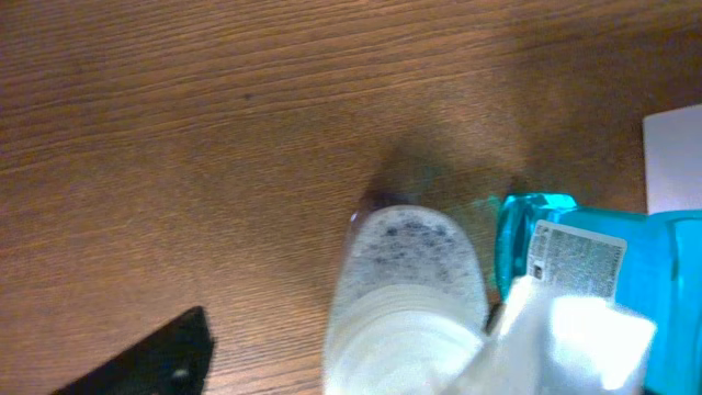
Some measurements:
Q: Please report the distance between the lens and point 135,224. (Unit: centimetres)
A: approx. 21.5 centimetres
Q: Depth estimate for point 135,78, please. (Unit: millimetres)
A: approx. 212 millimetres
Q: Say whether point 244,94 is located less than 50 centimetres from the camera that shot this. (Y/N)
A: Y
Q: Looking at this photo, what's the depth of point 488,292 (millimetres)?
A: approx. 208 millimetres
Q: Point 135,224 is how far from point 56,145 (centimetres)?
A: approx. 6.9 centimetres
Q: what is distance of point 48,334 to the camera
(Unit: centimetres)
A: approx. 22.1 centimetres
